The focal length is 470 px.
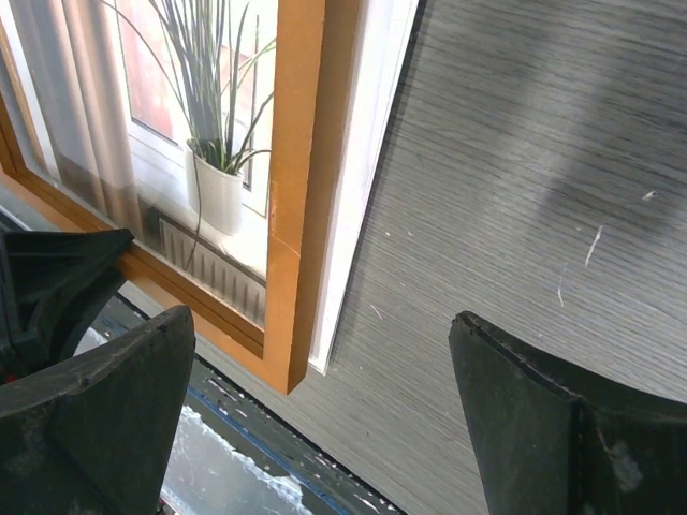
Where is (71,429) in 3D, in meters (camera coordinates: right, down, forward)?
(-0.047, 0.029, 0.077)

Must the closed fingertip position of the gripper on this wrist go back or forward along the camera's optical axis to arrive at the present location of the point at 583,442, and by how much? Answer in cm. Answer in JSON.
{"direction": "back", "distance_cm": 7.6}

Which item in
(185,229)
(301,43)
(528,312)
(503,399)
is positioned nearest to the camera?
(503,399)

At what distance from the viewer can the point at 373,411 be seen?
0.983ft

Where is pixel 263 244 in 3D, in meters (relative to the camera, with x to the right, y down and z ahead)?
(-0.046, -0.008, 0.268)

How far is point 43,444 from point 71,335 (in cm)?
26.3

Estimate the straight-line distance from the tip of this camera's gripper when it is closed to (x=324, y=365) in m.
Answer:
0.158

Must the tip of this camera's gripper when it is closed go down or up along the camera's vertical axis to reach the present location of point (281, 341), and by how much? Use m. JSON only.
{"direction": "down", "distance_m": 0.027}

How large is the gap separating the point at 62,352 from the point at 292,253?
18.2 cm

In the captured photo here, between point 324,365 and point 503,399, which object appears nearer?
point 503,399

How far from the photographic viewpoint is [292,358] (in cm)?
26.2

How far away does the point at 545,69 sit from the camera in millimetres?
146

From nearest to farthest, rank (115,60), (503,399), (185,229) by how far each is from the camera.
1. (503,399)
2. (115,60)
3. (185,229)

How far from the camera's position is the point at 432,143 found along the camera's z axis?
181 millimetres

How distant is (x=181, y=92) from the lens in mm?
242

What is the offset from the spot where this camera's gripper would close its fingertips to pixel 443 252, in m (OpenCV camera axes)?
(0.051, -0.022, 0.055)

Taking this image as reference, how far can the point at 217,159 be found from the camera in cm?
25.4

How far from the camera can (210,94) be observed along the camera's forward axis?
231mm

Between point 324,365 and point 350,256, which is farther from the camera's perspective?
point 324,365

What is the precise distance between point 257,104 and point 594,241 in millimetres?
153

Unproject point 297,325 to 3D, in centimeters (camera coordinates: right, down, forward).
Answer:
(-2.4, 3.6, 24.5)

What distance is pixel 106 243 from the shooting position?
32.1 centimetres

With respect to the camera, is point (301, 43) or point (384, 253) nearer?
point (301, 43)

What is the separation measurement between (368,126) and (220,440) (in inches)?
16.36

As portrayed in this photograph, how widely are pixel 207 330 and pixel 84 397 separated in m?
0.243

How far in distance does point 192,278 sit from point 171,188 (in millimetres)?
68

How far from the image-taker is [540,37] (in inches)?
5.62
